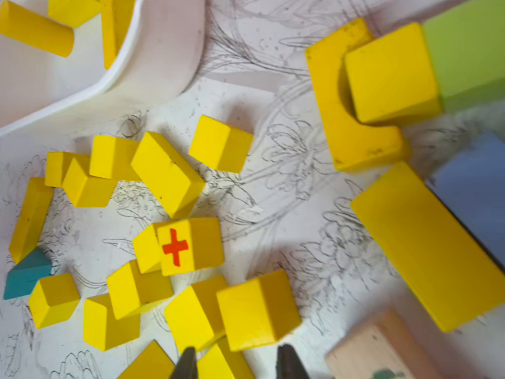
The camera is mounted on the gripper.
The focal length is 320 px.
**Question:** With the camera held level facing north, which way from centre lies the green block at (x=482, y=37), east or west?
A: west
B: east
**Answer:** B: east

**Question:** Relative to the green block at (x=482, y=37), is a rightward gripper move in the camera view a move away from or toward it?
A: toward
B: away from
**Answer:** A: toward

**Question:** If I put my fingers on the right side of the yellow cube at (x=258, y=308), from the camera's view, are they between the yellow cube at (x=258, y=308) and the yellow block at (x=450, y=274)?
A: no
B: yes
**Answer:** B: yes

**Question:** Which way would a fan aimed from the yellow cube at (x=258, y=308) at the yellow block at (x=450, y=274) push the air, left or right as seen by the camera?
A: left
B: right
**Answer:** B: right

